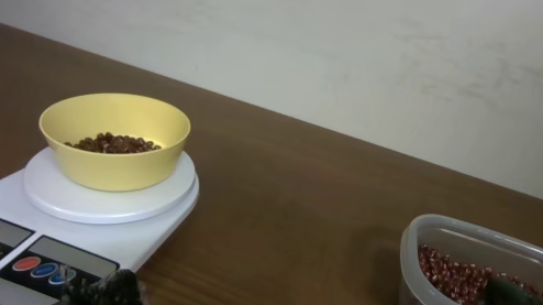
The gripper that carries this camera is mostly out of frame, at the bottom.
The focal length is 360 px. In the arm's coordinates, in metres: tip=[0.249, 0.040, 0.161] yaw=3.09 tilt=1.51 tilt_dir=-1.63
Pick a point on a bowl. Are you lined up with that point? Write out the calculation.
Bowl: at (113, 164)
Going straight down, the gripper lands: below the image
Offset right in the image: about -0.142 m
Offset up in the image: about 0.176 m
Image right, in the arm's axes = (cos(yaw), sin(yaw)) = (cos(3.09), sin(3.09)) = (-0.999, 0.052)
Image up, in the arm's axes = (-sin(yaw), cos(yaw)) = (-0.052, -0.999)
Move = offset right * image right + offset up * image up = -0.142 * (-0.999, 0.052) + 0.176 * (-0.052, -0.999) = (0.133, -0.183) m
Target = tip + move = (0.249, 0.040) + (0.133, -0.183) = (0.382, -0.143) m
Distance to move = sqrt(0.133^2 + (-0.183)^2) = 0.226 m
Lined up (within 0.02 m)? 0.226 >= 0.02, so no
